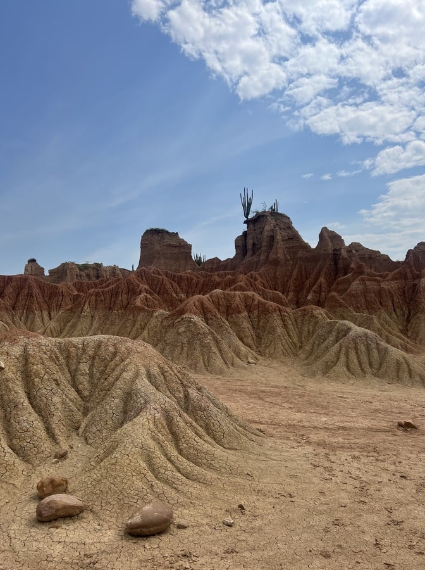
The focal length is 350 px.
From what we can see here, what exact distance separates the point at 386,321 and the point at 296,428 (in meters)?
41.7

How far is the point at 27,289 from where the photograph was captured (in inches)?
2783

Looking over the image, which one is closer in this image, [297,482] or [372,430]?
[297,482]

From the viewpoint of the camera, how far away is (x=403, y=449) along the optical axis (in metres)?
16.5

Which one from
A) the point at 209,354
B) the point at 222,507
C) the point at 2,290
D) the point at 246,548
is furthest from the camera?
the point at 2,290

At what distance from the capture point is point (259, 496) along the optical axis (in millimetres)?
11172

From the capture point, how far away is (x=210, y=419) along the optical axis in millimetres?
14953

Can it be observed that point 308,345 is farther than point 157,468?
Yes

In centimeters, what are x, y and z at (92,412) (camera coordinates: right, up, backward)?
(-495, -526, -1429)

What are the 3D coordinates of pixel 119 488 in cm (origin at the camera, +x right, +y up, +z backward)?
(-279, -608, -1035)

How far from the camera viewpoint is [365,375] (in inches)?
1385

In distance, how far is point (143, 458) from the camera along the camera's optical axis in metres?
11.5

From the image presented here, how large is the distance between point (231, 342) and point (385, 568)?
36941mm

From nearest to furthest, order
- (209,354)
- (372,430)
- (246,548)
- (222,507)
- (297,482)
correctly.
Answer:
(246,548) < (222,507) < (297,482) < (372,430) < (209,354)

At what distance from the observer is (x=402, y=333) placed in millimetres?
53781

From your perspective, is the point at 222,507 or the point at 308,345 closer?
the point at 222,507

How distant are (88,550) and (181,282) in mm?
69731

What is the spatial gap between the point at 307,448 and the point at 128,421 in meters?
8.53

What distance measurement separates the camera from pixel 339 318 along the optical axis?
2127 inches

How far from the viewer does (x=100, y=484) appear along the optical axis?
34.5 ft

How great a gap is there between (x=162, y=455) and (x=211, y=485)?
6.27 ft

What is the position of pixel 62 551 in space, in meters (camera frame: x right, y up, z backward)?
(-3.57, -6.36, -8.26)

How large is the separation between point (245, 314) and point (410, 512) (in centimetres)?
4028
